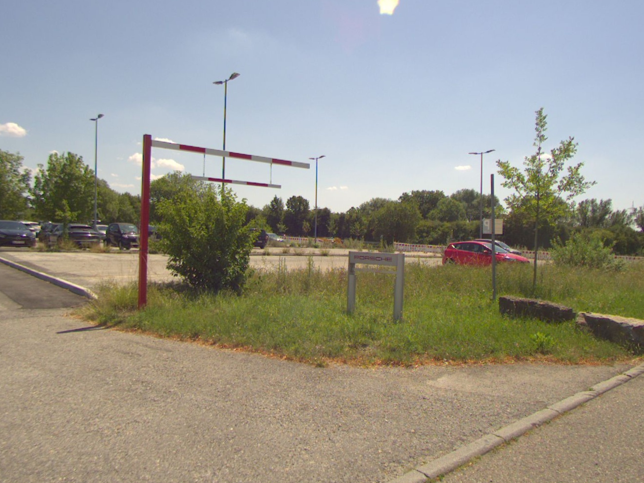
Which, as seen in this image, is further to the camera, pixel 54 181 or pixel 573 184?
pixel 54 181

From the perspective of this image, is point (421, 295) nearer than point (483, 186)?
Yes

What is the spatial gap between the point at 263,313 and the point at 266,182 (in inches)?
120

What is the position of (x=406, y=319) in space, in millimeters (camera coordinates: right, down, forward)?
(1335, 1198, 7901)

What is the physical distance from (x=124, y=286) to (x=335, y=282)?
417cm

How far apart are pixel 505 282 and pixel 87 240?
2056 centimetres

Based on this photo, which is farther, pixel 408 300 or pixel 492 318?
pixel 408 300

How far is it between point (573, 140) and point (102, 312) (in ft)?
38.4

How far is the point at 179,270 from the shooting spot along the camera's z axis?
9.24 meters

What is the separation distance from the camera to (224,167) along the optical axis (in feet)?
94.3

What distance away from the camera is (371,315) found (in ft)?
26.0

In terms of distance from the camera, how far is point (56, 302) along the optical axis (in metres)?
8.25

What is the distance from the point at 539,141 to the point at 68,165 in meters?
50.9

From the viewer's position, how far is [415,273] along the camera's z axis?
12.6 m

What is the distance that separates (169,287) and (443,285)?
6.48 meters

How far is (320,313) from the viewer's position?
7.38 m

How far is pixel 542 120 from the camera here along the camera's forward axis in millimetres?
13264

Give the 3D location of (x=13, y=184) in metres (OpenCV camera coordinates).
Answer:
(-31.31, -5.53, 47.41)

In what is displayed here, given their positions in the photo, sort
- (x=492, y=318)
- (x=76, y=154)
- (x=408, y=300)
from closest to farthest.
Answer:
(x=492, y=318), (x=408, y=300), (x=76, y=154)

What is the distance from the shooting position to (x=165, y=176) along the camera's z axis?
60.9 m

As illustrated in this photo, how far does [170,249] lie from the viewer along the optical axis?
9.37 meters

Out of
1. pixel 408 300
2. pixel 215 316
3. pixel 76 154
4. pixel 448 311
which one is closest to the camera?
pixel 215 316

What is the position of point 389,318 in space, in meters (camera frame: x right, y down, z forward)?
(1.06, 1.17, 7.79)
